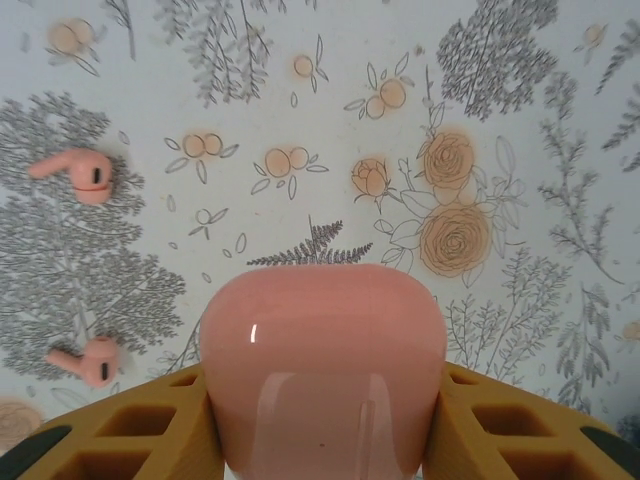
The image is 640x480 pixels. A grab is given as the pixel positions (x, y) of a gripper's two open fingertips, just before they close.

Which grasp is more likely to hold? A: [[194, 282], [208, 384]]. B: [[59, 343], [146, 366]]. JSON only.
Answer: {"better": "B", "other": "misses"}

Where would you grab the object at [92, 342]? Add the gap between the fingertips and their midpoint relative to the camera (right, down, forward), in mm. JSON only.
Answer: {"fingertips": [[61, 358], [140, 353]], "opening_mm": 35, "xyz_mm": [-104, 55, 185]}

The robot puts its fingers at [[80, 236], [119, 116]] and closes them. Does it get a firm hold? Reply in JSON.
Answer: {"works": true}

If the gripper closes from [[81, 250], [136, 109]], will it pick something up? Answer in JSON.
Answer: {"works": true}

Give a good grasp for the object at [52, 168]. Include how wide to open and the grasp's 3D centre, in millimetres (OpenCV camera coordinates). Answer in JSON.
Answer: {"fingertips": [[77, 213], [108, 137]], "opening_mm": 36, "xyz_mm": [-96, -27, 164]}

